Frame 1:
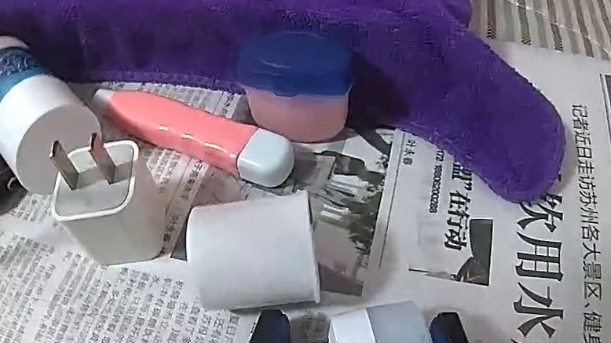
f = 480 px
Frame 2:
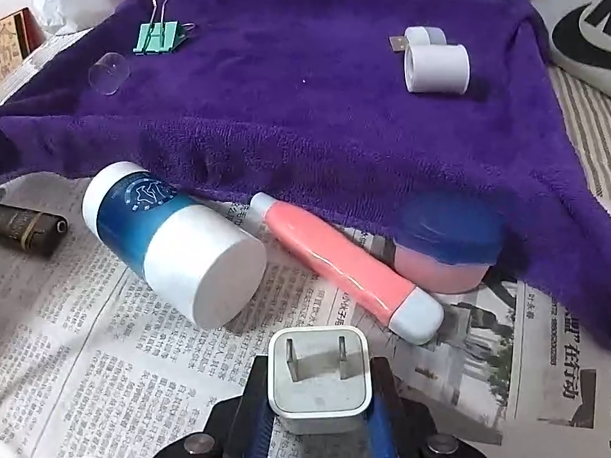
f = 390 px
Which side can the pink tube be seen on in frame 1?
left
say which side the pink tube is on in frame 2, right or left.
right
